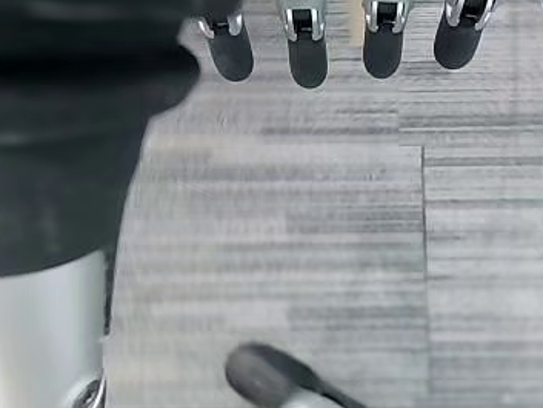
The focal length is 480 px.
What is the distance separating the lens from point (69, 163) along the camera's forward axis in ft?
0.21

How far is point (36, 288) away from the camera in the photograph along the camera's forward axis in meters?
0.07

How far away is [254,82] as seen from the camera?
62.2 centimetres

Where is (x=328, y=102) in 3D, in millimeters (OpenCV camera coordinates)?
(73, -130, 612)

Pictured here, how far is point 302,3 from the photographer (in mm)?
145

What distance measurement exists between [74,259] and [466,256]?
0.58 m

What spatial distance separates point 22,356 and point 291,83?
1.881ft

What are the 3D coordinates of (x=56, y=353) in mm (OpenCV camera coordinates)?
(-34, 23, 79)

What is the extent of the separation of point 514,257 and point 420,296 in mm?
123

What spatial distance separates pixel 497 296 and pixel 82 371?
58.4 cm

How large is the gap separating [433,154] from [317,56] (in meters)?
0.46

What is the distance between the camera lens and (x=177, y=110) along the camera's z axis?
0.63 m

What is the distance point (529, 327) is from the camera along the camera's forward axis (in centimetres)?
57.5

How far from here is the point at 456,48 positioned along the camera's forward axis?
0.17m

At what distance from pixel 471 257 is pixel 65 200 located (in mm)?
588

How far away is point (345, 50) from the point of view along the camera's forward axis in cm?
61.5

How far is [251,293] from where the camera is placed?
0.60 m

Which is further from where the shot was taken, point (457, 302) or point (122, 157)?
point (457, 302)

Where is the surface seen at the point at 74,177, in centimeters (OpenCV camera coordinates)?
(-2.6, -0.4, 6.6)

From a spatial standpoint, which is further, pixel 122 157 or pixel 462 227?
pixel 462 227

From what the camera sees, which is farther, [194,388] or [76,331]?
[194,388]
